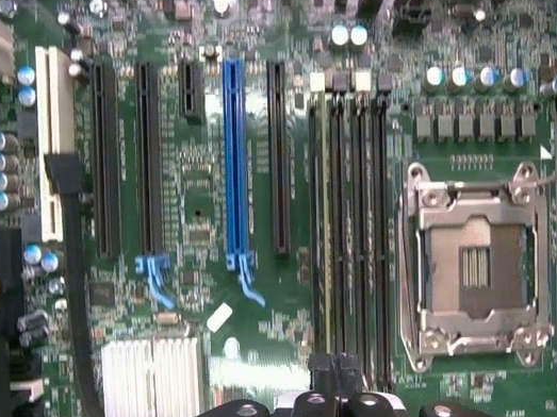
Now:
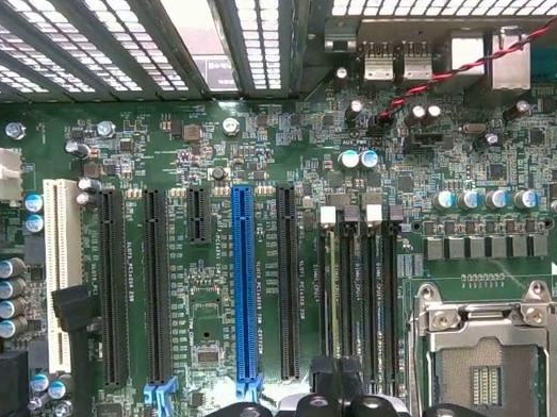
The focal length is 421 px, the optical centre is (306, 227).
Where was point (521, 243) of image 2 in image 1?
[509, 124]
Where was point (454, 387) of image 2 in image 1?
[443, 267]
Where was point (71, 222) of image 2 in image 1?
[63, 93]
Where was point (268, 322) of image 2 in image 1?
[259, 201]
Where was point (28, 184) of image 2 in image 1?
[20, 62]
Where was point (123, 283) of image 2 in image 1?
[115, 161]
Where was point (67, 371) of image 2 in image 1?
[59, 241]
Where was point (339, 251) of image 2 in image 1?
[329, 129]
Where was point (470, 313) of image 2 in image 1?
[459, 192]
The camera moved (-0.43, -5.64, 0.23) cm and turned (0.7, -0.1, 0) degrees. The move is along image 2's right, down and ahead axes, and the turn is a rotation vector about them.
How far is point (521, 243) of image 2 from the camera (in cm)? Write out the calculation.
Same point in image 1: (509, 124)
Lens distortion: small
Without the rotation = (509, 124) rotated by (-0.7, 0.1, 0) degrees = (509, 129)
Parallax in y = 129 - 243 = -114 px
Pixels from centre = 129 - 227 = -98 px
Depth = (focal length * move down - pixels from centre * move ahead) / parallax = (421 * (-5.64) - (-98) * 0.23) / (-114) = (-2374.44 - (-22.54)) / (-114) = -2351.9 / (-114) = 20.6 cm
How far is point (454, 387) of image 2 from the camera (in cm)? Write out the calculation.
Same point in image 1: (443, 267)
Lens distortion: small
Without the rotation = (443, 267) rotated by (-0.7, 0.1, 0) degrees = (444, 272)
Parallax in y = 272 - 387 = -115 px
Pixels from centre = 272 - 227 = 45 px
Depth = (focal length * move down - pixels from centre * move ahead) / parallax = (421 * (-5.64) - 45 * 0.23) / (-115) = (-2374.44 - 10.35) / (-115) = -2384.79 / (-115) = 20.7 cm
